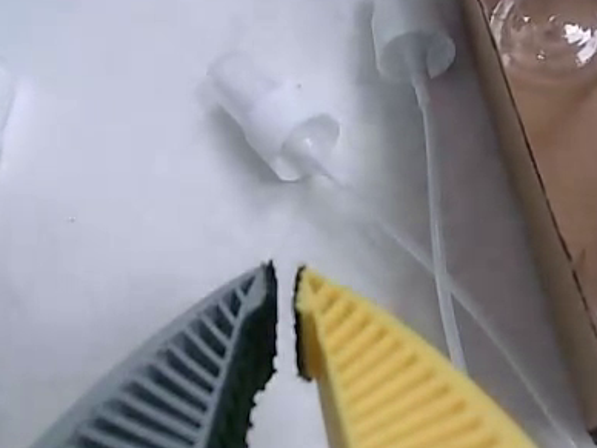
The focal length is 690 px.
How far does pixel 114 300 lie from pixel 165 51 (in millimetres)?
89

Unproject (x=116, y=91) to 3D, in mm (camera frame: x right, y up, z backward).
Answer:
(-62, 45, -238)

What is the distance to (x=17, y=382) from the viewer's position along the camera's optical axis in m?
0.203

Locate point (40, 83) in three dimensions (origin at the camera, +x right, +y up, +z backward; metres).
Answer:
(-0.091, 0.050, -0.247)

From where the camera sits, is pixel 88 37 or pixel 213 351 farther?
pixel 88 37

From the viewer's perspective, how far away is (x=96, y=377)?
0.649ft

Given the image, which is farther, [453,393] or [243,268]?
[243,268]

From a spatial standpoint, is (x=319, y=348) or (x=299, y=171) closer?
(x=319, y=348)

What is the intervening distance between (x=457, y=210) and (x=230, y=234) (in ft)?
0.217

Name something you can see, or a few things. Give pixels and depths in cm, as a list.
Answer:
- box (534, 191): 14.9 cm

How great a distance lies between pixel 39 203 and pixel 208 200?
0.188ft

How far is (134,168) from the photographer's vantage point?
22.3 centimetres

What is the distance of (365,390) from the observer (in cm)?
10.3

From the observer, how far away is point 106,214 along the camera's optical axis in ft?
0.717

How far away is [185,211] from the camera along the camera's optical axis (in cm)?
21.2

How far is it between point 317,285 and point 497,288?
71 millimetres

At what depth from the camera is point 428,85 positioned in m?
0.207

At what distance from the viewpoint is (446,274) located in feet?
0.603
